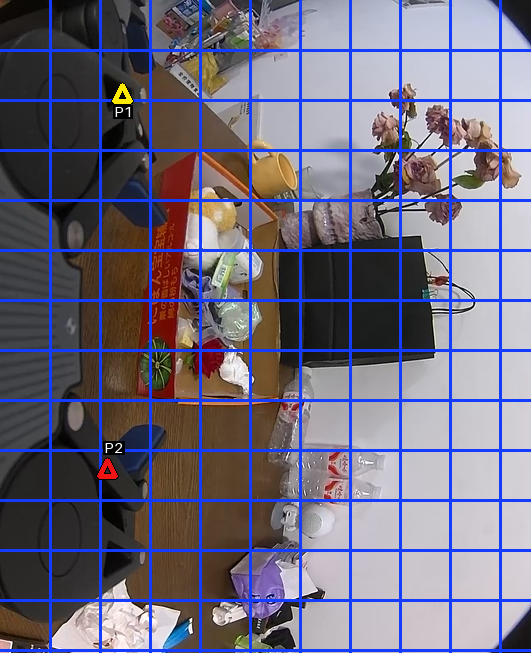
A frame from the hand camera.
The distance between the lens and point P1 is 62 mm.
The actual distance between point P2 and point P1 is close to 100 mm.
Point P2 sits 64 mm from the camera.
